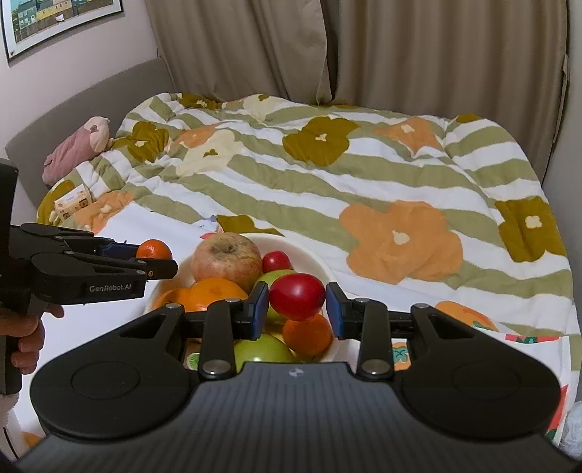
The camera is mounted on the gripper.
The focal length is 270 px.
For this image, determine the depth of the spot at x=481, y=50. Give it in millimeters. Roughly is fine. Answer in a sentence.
From the viewpoint of this photo, the spot at x=481, y=50 is 701 mm away.
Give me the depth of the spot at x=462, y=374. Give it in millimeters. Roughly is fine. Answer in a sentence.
Along the camera's viewing axis, the spot at x=462, y=374 is 47 mm out.
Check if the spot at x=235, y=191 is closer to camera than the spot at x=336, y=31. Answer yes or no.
yes
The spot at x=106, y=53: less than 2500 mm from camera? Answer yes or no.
yes
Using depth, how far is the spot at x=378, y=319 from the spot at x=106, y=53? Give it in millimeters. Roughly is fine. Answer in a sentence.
The vector from the spot at x=378, y=319 to the spot at x=106, y=53 has a length of 1760 mm.
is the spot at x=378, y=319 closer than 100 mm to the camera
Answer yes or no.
yes
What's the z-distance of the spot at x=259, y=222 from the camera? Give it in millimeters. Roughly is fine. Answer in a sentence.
The photo places the spot at x=259, y=222 at a depth of 667 mm.
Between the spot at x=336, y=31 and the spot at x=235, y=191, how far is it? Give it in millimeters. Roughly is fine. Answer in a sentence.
distance from the spot at x=235, y=191 to the spot at x=336, y=31 is roughly 777 mm
